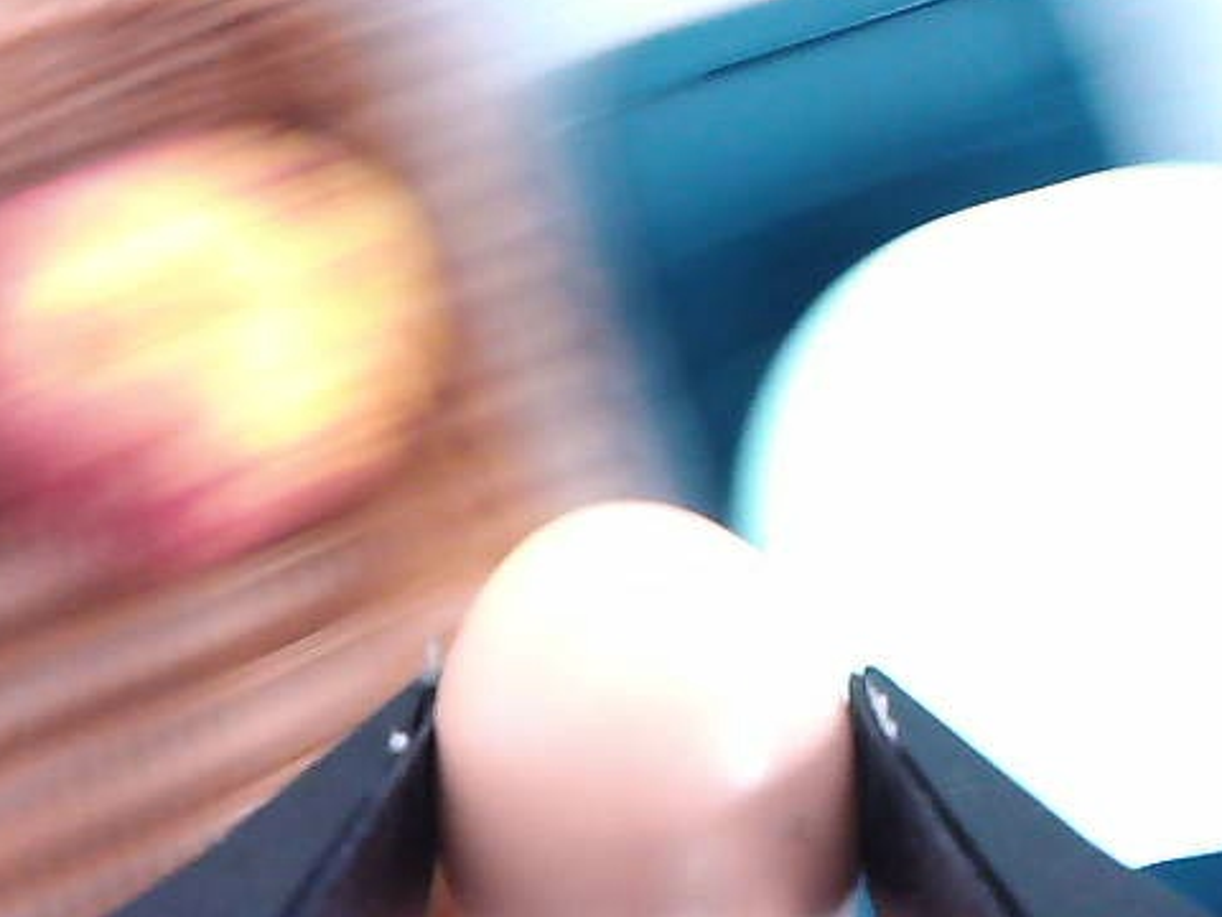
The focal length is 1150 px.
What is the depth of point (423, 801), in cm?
11.1
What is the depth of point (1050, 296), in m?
0.272
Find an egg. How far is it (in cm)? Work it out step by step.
Location: (645, 737)
Endpoints: (442, 780), (852, 764)
Span in pixels = √((852 - 442)² + (780 - 764)²) = 410 px
Physical span ≈ 3.9 cm
Depth = focal length · physical span / span in pixels = 1150 · 3.9 / 410 = 10.9 cm
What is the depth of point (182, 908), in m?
0.082
